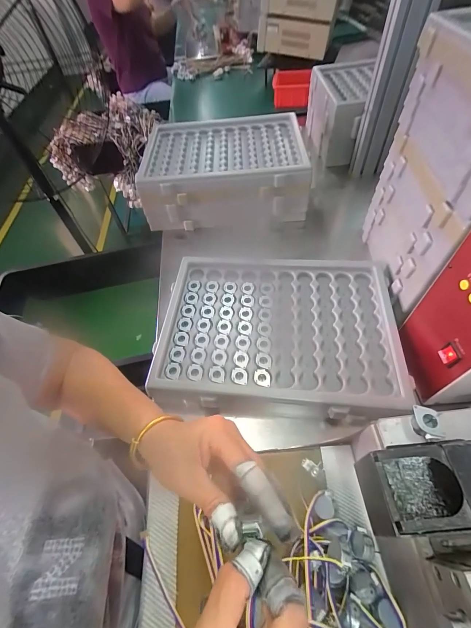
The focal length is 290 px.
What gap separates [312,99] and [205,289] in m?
0.869

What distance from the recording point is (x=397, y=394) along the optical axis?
41.4 centimetres

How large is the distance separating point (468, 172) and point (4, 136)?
1.263 meters

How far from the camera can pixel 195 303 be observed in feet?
1.766

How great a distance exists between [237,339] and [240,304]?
74 millimetres

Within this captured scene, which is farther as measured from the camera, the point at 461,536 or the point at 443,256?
the point at 443,256

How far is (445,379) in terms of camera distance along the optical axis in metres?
0.384

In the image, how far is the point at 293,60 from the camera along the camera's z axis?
1.252 m

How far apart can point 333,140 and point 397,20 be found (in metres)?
0.256

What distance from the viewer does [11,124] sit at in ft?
2.971

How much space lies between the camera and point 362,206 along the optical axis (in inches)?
36.00

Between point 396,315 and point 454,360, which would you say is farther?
point 396,315

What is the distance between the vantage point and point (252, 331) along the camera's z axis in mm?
496

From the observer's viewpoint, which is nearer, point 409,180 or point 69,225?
point 409,180

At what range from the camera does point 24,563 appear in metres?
0.174

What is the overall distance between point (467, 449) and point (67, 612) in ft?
0.967

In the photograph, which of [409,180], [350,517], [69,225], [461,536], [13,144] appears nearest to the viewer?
[461,536]

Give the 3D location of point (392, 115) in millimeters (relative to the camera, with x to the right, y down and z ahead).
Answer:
(395, -502, 721)

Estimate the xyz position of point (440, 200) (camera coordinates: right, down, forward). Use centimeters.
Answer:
(27.7, -15.4, 38.5)

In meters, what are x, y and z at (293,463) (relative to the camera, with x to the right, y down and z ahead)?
(0.075, 0.194, 0.371)

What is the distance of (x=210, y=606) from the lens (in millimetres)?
159

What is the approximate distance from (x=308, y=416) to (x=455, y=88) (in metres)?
0.495

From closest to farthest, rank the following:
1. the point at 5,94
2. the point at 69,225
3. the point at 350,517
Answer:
the point at 350,517 → the point at 5,94 → the point at 69,225
